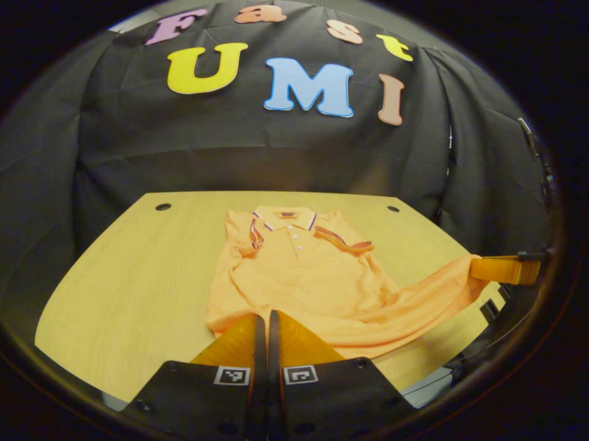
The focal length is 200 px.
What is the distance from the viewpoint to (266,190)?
2.761 ft

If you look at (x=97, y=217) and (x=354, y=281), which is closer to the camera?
(x=354, y=281)

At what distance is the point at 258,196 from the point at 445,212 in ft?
3.192

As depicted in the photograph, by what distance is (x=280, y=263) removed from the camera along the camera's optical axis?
409mm

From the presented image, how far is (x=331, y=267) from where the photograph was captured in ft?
1.356

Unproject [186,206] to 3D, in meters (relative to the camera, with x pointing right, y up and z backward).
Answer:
(-0.354, 0.056, -0.613)

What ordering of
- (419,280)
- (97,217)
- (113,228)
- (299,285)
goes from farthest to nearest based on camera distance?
1. (97,217)
2. (113,228)
3. (419,280)
4. (299,285)

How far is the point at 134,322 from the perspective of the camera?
21.7 centimetres

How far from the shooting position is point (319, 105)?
0.707 metres

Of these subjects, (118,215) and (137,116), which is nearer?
(137,116)

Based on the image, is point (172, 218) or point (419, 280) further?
point (172, 218)

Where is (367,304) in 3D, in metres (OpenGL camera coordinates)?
(0.135, -0.167, -0.323)

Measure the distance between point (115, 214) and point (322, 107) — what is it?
1.073 m

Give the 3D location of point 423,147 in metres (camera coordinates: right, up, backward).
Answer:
(0.672, 0.436, -0.834)

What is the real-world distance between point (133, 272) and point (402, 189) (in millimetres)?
1150

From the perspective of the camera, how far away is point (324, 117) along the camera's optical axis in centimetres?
73.8

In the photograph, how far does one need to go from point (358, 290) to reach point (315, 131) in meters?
0.686

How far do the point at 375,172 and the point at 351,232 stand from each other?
52.1cm

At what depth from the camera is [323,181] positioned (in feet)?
2.852

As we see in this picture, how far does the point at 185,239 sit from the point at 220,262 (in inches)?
5.58

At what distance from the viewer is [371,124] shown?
2.551 feet

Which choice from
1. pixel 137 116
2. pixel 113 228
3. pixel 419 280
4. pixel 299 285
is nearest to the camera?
pixel 299 285

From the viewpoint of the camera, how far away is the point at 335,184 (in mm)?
888
